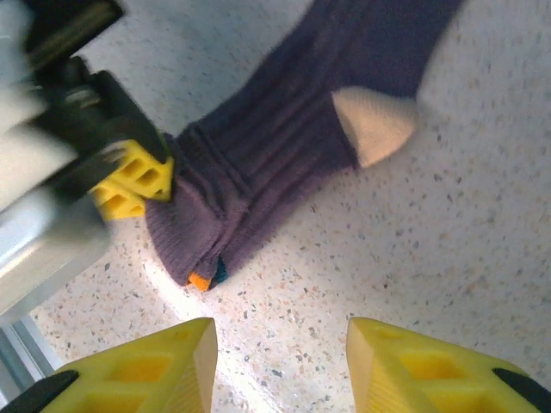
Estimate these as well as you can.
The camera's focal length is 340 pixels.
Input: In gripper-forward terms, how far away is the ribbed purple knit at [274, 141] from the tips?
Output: 12 centimetres
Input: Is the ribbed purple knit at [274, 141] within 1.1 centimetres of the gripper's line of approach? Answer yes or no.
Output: no
